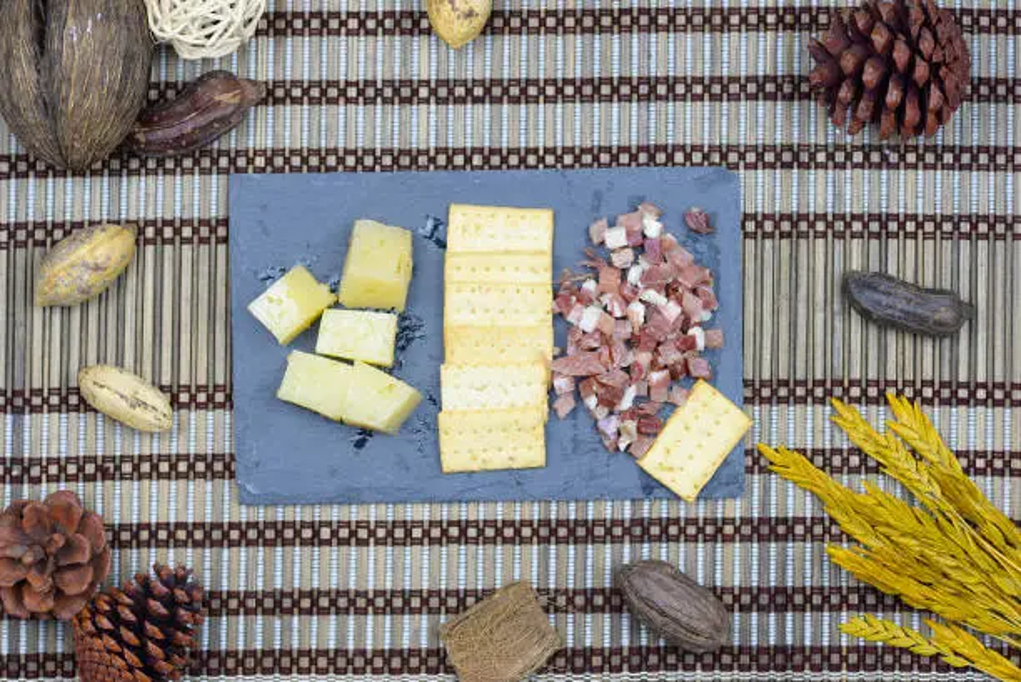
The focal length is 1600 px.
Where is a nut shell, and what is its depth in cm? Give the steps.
Pixel: (674, 606)
Edges: (619, 569), (726, 641)
Size in pixels = √((726 - 619)² + (641 - 569)²) = 129 px
Actual size ≈ 7.4 cm
Distance = focal length × actual size / size in pixels = 1600 × 7.4 / 129 = 91.8 cm
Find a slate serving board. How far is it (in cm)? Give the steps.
Pixel: (421, 204)
Edges: (236, 364), (741, 274)
Size in pixels = √((741 - 236)² + (364 - 274)²) = 513 px
Actual size ≈ 30.5 cm
Distance = focal length × actual size / size in pixels = 1600 × 30.5 / 513 = 95.1 cm
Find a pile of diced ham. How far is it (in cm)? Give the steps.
Pixel: (633, 330)
Edges: (613, 451), (653, 207)
Size in pixels = √((653 - 613)² + (451 - 207)²) = 247 px
Actual size ≈ 14.5 cm
Distance = focal length × actual size / size in pixels = 1600 × 14.5 / 247 = 93.9 cm
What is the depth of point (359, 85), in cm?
95.7
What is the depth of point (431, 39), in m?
0.956
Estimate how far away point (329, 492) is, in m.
0.951
